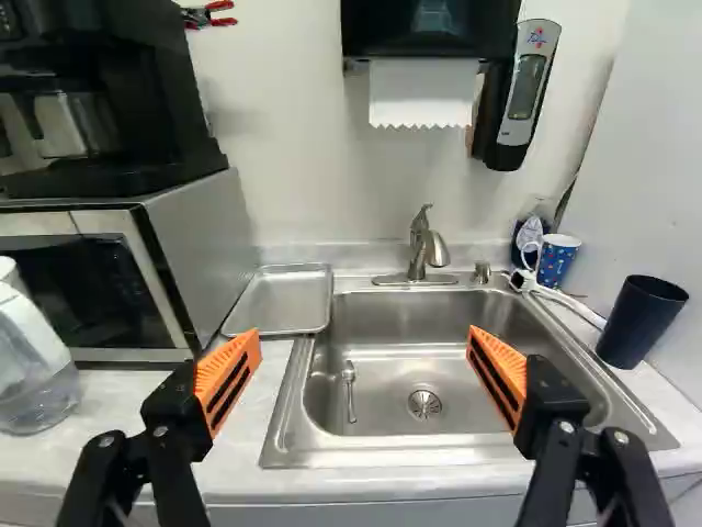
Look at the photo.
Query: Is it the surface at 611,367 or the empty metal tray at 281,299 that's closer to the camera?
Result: The surface at 611,367.
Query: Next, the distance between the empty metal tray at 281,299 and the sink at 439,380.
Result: Approximately 497 millimeters.
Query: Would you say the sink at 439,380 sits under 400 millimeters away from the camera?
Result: No.
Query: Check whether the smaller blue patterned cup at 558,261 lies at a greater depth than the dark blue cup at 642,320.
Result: Yes.
